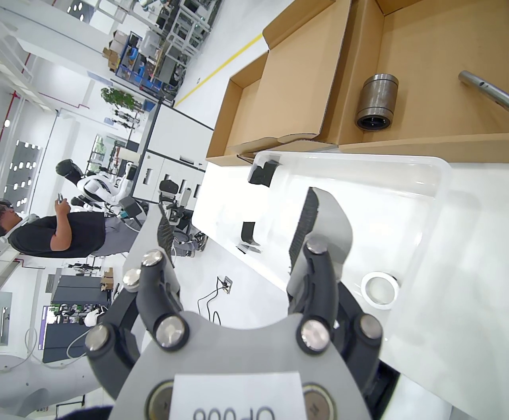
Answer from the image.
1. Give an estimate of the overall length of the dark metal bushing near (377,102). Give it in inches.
Around 3.5 inches.
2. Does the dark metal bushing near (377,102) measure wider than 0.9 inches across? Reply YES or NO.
YES.
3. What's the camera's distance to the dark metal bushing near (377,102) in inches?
Around 10.9 inches.
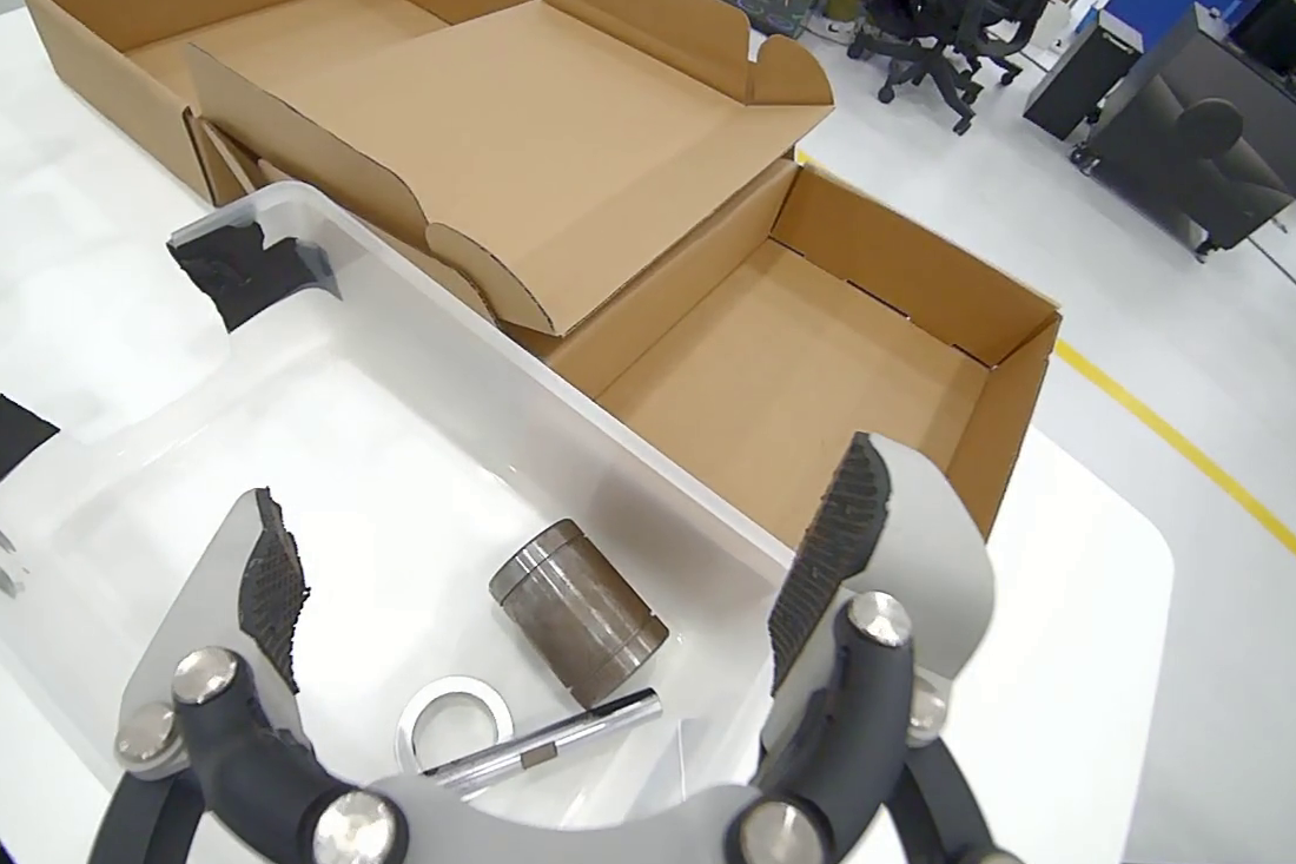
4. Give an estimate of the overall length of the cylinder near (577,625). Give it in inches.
Around 2.9 inches.
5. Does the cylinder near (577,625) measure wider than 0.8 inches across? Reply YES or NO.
YES.
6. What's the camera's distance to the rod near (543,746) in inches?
Around 9.7 inches.
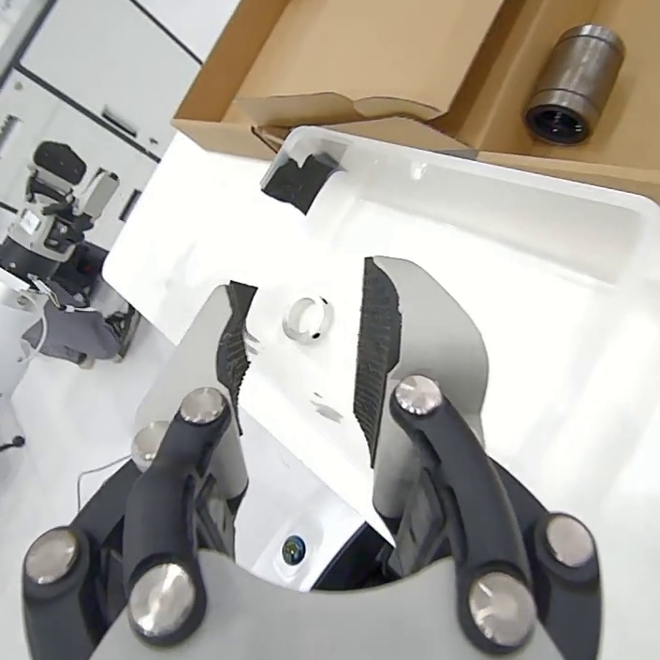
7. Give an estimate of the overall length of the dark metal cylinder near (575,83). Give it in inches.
Around 3.5 inches.
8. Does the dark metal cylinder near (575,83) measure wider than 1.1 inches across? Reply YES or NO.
YES.
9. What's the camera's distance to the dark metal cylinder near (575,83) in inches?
Around 12.3 inches.
